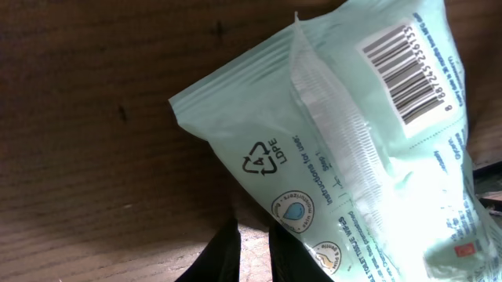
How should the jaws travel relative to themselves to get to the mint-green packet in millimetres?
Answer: Approximately 20 mm right, 49 mm up and 10 mm back.
